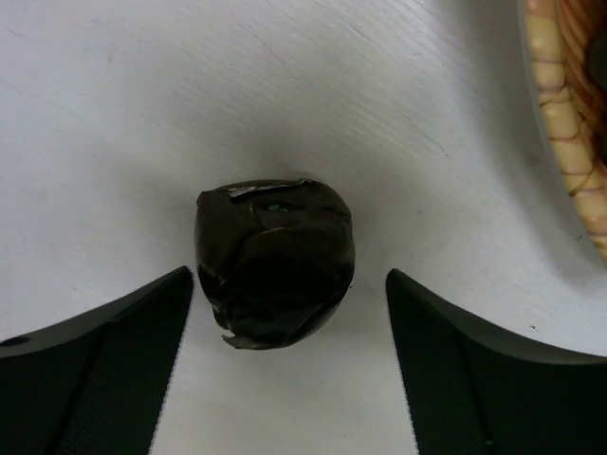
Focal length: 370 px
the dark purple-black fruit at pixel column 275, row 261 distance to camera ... 11.0 cm
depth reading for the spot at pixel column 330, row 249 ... 11.5 cm
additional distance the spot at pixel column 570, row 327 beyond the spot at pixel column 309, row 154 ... 2.9 cm
